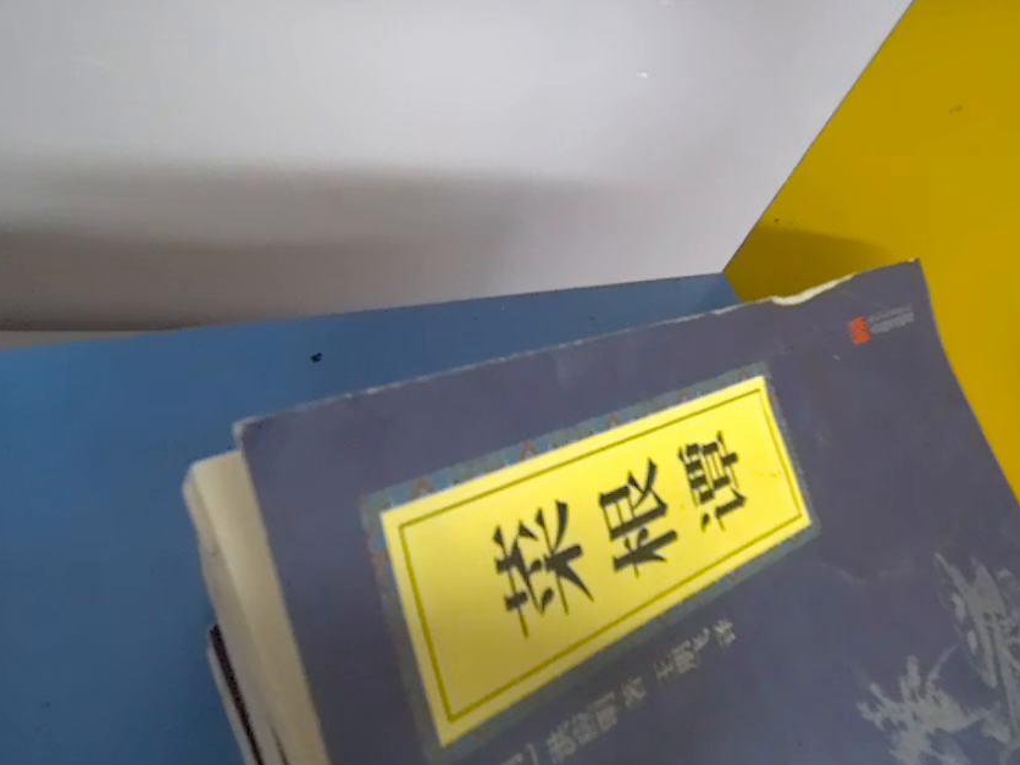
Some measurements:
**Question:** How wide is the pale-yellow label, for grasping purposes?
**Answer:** Around 1.2 inches, I'd say.

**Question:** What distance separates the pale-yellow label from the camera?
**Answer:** Maybe 5.0 inches.

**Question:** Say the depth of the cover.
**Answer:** Estimated at 5.4 inches.

